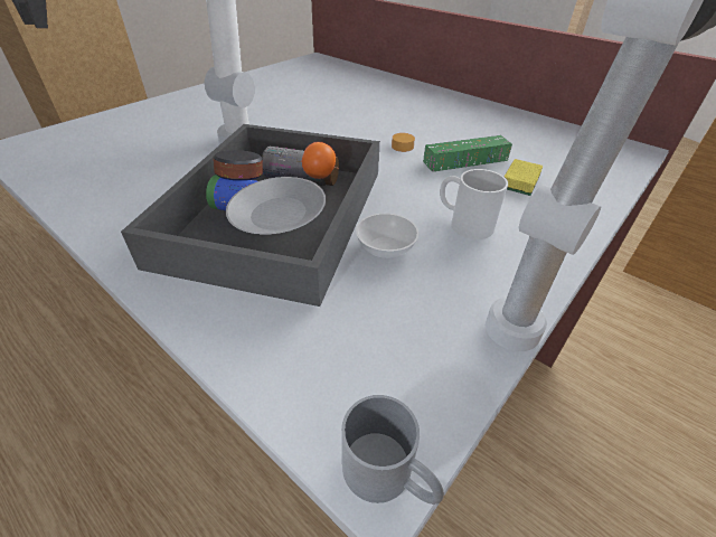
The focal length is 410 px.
1. What's the camera depth reading for the mug near (384, 444)? Use a full sentence.
From where the picture was taken, the mug near (384, 444) is about 44.3 cm away.
2. Estimate depth: the cylinder near (403, 142). Use a full sentence.
Along the camera's viewing axis, the cylinder near (403, 142) is 95.1 cm out.
3. how far the cylinder near (403, 142) from the can near (237, 165)
Use a full sentence.
The estimated distance from the can near (237, 165) to the cylinder near (403, 142) is 41.0 cm.
4. Is point (271, 100) at less than 280 cm from the camera? (Y/N)
Y
5. Please report the distance between the lens and point (536, 125). Use a full sentence.
From the viewpoint of this photo, point (536, 125) is 109.4 cm away.
6. Range to point (638, 376)? Use a full sentence.
The camera depth at point (638, 376) is 157.2 cm.
